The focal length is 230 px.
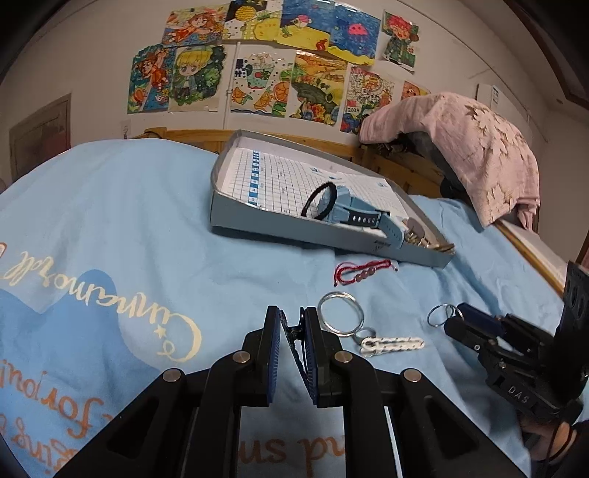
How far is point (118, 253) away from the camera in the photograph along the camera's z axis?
0.490 ft

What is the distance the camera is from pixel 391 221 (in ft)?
0.720

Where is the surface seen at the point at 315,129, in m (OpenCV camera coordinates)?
(0.115, -0.615, 0.970)

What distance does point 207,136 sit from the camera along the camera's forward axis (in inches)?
34.85

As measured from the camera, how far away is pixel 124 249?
0.155 meters

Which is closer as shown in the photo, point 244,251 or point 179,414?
point 179,414

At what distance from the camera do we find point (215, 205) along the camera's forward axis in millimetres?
190

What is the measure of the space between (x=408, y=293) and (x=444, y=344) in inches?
2.81

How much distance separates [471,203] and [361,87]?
0.836m

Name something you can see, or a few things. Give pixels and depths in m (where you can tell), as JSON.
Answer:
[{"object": "blue bedsheet", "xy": [122, 228], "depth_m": 0.162}, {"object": "white braided strap", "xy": [392, 345], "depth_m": 0.168}, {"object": "pink cloth", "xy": [475, 147]}, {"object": "larger silver ring", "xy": [341, 313]}, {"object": "black chain", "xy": [291, 338]}]

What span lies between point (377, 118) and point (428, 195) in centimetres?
43.9

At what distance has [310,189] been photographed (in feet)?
1.030

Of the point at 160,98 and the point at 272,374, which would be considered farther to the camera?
the point at 160,98

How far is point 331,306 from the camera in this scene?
203 millimetres

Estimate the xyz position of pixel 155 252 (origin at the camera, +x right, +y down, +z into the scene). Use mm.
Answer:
(-116, -3, 169)

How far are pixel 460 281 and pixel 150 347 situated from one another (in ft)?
1.208

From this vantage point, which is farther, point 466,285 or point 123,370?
point 466,285

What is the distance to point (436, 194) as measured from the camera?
612 millimetres
